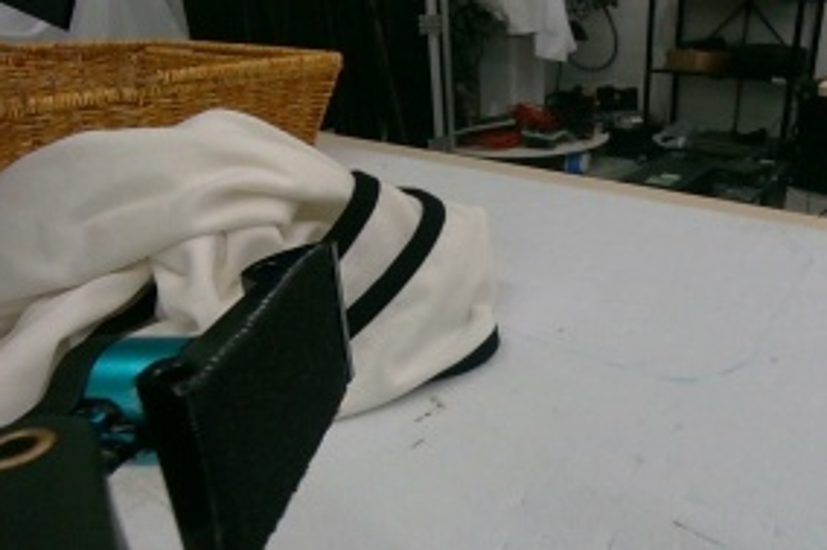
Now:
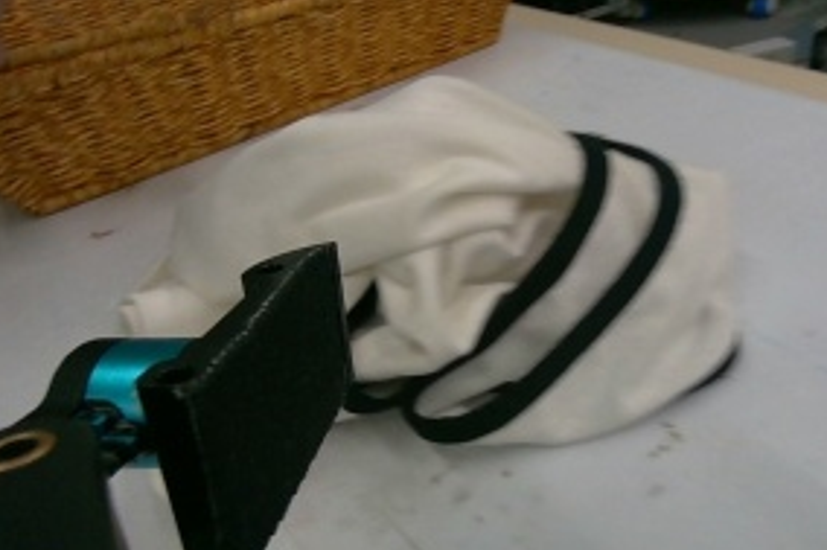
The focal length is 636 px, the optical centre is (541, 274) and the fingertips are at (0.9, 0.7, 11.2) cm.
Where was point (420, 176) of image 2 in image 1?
[199, 177]
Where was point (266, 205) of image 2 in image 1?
[41, 208]
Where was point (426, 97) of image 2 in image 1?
[211, 124]
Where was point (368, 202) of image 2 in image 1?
[148, 200]
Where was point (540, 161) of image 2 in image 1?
[313, 174]
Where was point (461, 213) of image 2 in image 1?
[237, 209]
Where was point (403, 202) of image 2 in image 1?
[181, 197]
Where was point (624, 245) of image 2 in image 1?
[392, 248]
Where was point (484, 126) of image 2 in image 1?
[262, 145]
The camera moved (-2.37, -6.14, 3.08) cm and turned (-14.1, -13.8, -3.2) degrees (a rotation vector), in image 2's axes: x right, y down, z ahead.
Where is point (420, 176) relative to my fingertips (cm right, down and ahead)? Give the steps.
Same point in image 1: (199, 177)
Lens distortion: small
Without the rotation = (199, 177) rotated by (14.1, 13.8, 3.2) degrees = (371, 9)
Disparity in y = 9 − 176 = -167 px
Pixels from centre = 9 − 274 = -265 px
Depth = (focal length × move down − pixels from centre × move ahead) ÷ disparity = (636 × (-6.14) − (-265) × 3.08) ÷ (-167) = (-3905.04 − (-816.2)) ÷ (-167) = -3088.84 ÷ (-167) = 18.5 cm
Right of the camera = (x − centre x) × depth ÷ focal length = (420 − 541) × 18.5 ÷ 636 = -3.5 cm
Down from the camera = (y − centre y) × depth ÷ focal length = (176 − 274) × 18.5 ÷ 636 = -2.9 cm
Offset = (right, down, depth) − fingertips = (-3.5, -2.9, 18.5) − (0.9, 0.7, 11.2) = (-4.4, -3.6, 7.3) cm
Would the fingertips close on that exact spot? no
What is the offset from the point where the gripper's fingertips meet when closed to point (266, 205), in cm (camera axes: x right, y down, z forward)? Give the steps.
Same point in image 1: (41, 208)
Lens distortion: small
Without the rotation = (41, 208) rotated by (14.1, 13.8, 3.2) degrees = (241, 41)
Disparity in y = 41 − 205 = -164 px
Pixels from centre = 41 − 274 = -233 px
Depth = (focal length × move down − pixels from centre × move ahead) ÷ disparity = (636 × (-6.14) − (-233) × 3.08) ÷ (-164) = (-3905.04 − (-717.64)) ÷ (-164) = -3187.4 ÷ (-164) = 19.4 cm
Right of the camera = (x − centre x) × depth ÷ focal length = (266 − 541) × 19.4 ÷ 636 = -8.4 cm
Down from the camera = (y − centre y) × depth ÷ focal length = (205 − 274) × 19.4 ÷ 636 = -2.1 cm
Offset = (right, down, depth) − fingertips = (-8.4, -2.1, 19.4) − (0.9, 0.7, 11.2) = (-9.3, -2.8, 8.2) cm
Would the fingertips close on that exact spot? no
